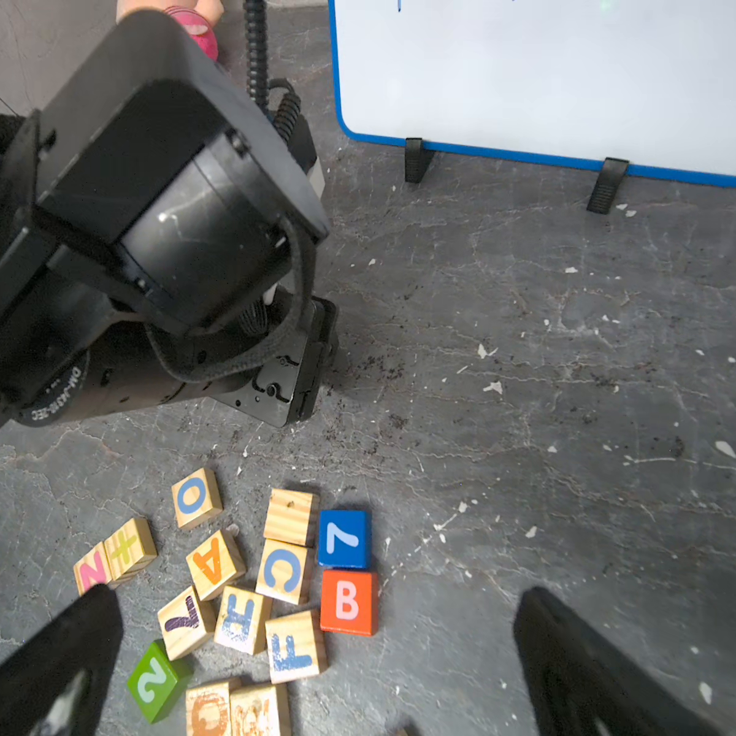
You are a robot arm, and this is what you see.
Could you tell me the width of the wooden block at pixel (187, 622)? roughly 3.4 cm
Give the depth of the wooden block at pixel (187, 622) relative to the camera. Its depth is about 26.1 cm.
